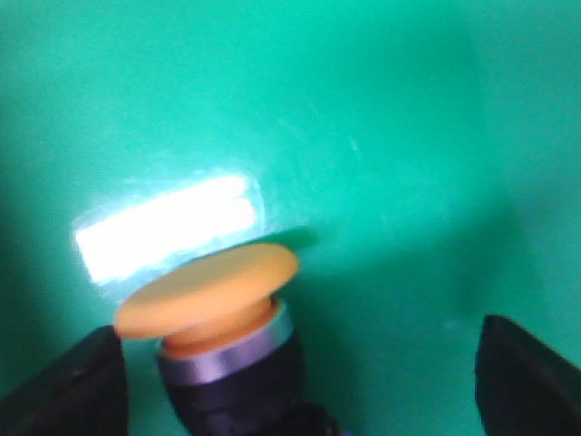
Find the distance between point (57, 136) and the camera.
1) 284 millimeters 2) 145 millimeters
2
Relative to point (536, 348), how far back does point (20, 229) sit?
1) 137 millimeters 2) 96 millimeters 3) 67 millimeters 4) 47 millimeters
4
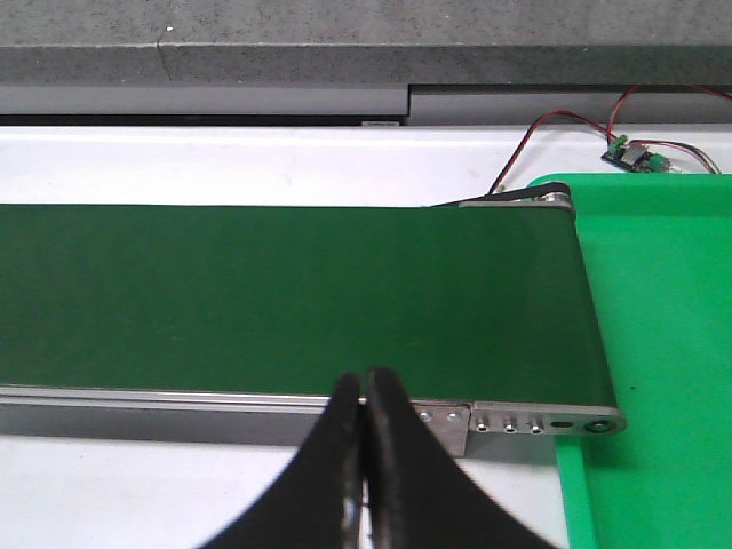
Find the distance between point (397, 181) and the camera.
1) 788 millimeters 2) 518 millimeters 3) 1200 millimeters 4) 1826 millimeters
2
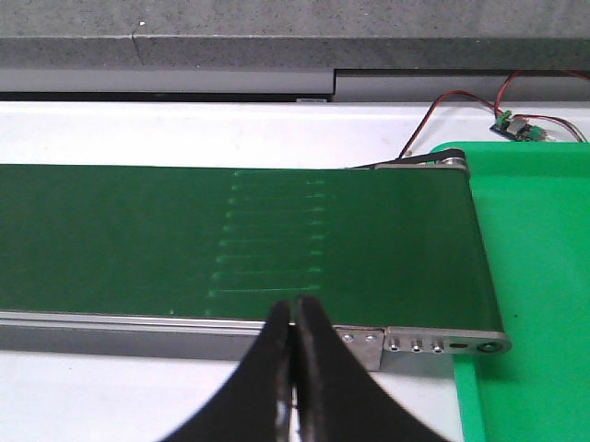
Find the distance between point (584, 40) and the camera.
1) 468 millimeters 2) 894 millimeters
1
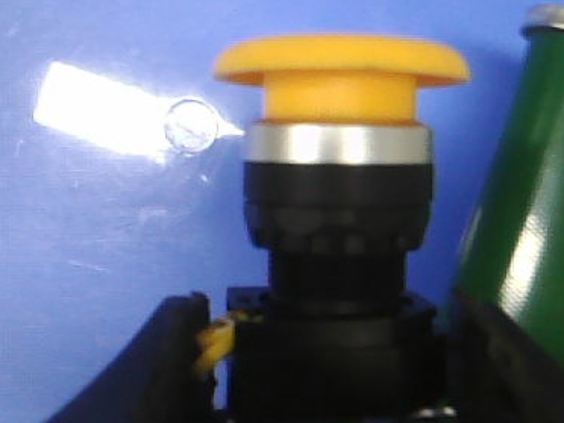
Find the distance between point (181, 335) and the camera.
1) 107 millimeters 2) 55 millimeters 3) 207 millimeters 4) 28 millimeters
1
